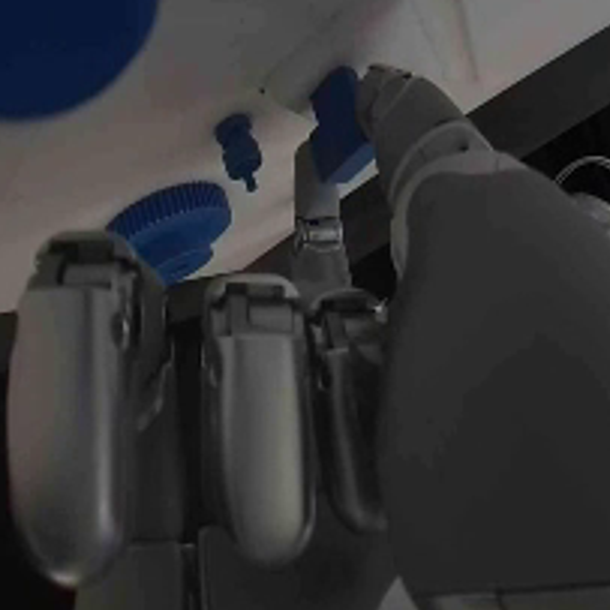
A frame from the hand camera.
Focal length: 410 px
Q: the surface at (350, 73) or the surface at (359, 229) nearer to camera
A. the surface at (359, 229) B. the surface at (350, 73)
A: B
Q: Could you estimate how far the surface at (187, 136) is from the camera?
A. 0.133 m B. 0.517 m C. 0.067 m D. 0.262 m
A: A
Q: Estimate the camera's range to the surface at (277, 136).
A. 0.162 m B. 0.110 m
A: A
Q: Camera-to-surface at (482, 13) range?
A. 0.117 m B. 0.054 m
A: A
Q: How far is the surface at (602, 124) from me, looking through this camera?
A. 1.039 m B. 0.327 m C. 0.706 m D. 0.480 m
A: A
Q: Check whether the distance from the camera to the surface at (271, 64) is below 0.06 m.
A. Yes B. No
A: B
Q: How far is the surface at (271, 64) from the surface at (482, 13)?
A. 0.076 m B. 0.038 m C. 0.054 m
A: A
